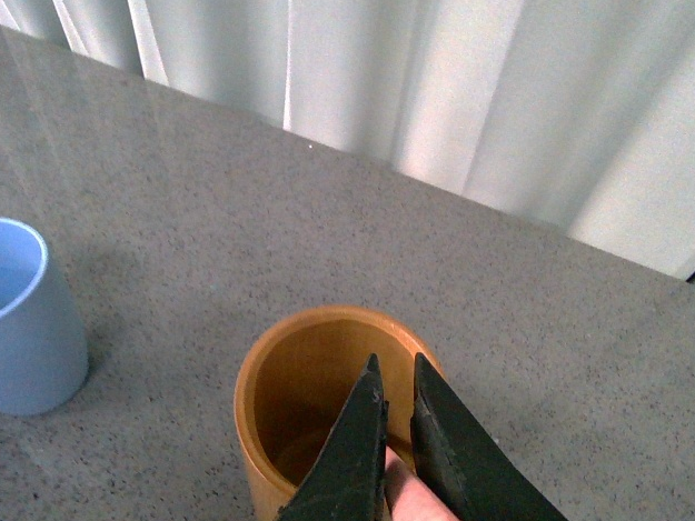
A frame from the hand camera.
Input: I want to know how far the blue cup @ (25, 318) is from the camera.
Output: 206 millimetres
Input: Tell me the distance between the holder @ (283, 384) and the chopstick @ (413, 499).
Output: 134 millimetres
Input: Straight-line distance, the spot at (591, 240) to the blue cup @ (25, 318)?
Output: 462 millimetres
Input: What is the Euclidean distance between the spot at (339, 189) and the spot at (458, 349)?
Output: 205 millimetres
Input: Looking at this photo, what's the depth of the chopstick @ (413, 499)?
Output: 69 millimetres
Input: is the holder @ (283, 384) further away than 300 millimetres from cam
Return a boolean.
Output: false
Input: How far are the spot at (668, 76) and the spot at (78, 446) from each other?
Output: 477 millimetres
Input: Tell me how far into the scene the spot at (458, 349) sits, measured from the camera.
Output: 334 millimetres
